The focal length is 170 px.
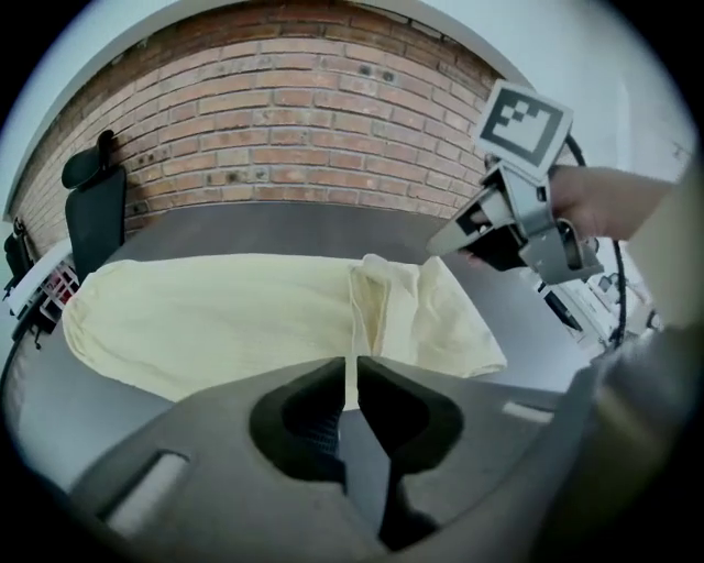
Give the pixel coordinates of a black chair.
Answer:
(95,209)

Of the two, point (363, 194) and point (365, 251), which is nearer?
point (365, 251)

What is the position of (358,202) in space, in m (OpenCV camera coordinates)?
(0.024, -0.267, 0.566)

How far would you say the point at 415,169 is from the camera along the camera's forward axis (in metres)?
0.512

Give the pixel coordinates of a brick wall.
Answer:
[308, 120]

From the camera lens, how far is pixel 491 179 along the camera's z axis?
0.323 feet

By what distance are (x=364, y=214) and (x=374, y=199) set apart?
0.366 ft

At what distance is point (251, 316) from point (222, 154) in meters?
0.548

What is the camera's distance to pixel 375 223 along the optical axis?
464mm

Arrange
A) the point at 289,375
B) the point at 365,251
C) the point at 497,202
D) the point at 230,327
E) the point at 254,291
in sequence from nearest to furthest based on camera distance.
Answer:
the point at 289,375, the point at 497,202, the point at 230,327, the point at 254,291, the point at 365,251

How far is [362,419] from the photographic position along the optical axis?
0.119m

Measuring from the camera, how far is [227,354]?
0.448 feet

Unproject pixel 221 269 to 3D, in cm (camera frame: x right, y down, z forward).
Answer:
(-20.7, -1.2, 22.6)

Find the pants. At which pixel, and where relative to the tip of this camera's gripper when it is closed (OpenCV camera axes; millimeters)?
(219, 320), offset (-163, -2, 52)

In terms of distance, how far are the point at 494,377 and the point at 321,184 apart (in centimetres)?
62.3

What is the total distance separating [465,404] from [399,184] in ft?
2.098

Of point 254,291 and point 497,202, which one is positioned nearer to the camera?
point 497,202

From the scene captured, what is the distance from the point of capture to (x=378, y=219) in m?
0.498

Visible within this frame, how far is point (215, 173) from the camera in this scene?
1.296ft

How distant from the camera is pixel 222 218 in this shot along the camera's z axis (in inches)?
14.89
